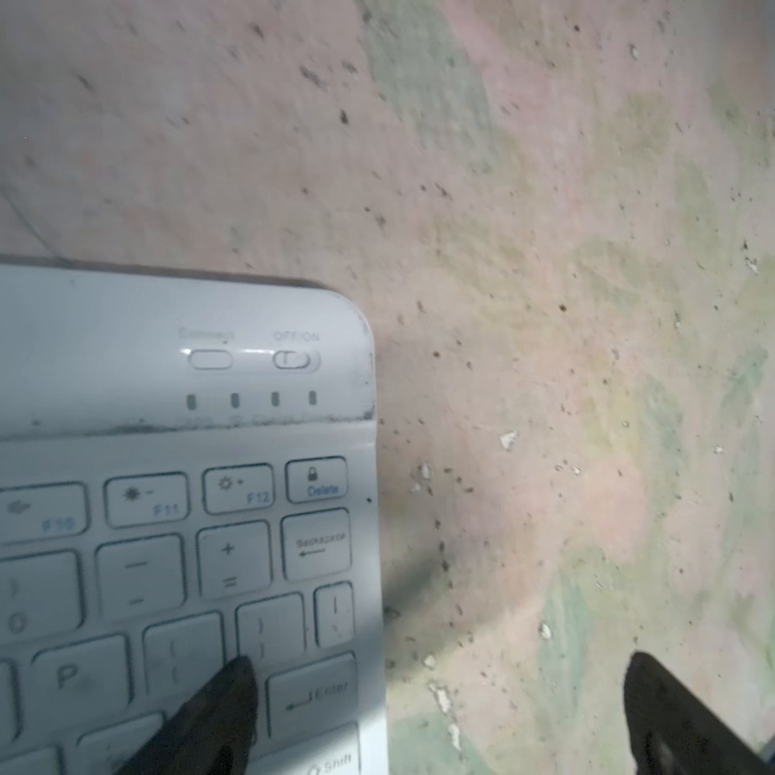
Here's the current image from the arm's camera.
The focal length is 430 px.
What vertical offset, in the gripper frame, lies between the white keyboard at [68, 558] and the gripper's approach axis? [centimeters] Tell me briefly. Target offset 2.7 centimeters up.
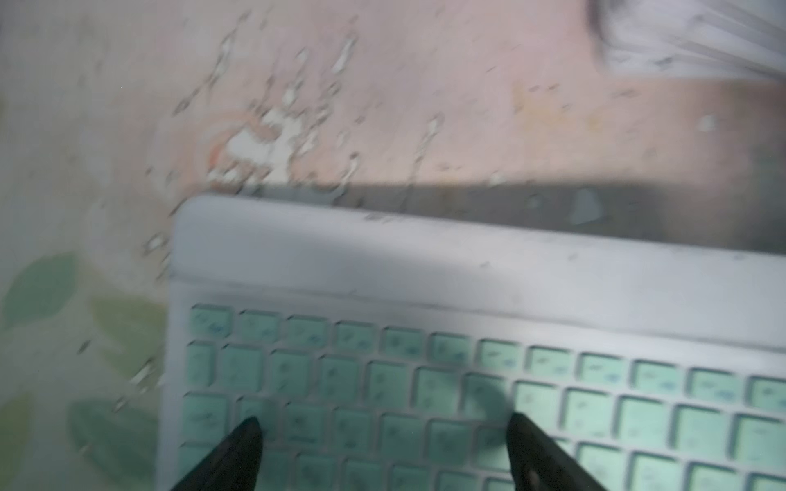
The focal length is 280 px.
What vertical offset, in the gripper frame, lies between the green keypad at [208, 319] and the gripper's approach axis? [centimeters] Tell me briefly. Target offset 3.0 centimeters up.
